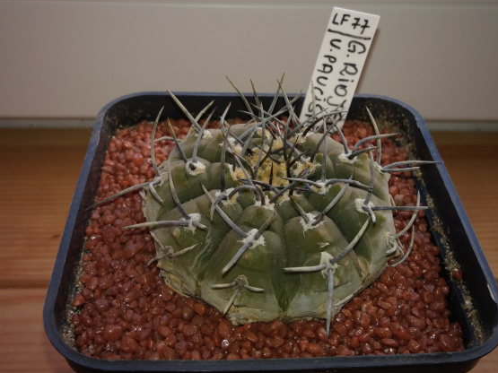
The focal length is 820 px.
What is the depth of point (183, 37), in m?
0.270
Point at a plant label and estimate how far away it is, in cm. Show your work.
Position in the image: (339, 64)
Edge pixels: (327, 121), (358, 12)
Size in pixels = sqrt((358 - 327)^2 + (121 - 12)^2) = 113 px
Physical size: about 3.2 cm
Depth = focal length * physical size / size in pixels = 820 * 3.2 / 113 = 23.2 cm
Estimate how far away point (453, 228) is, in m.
0.215
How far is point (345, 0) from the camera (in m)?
0.257
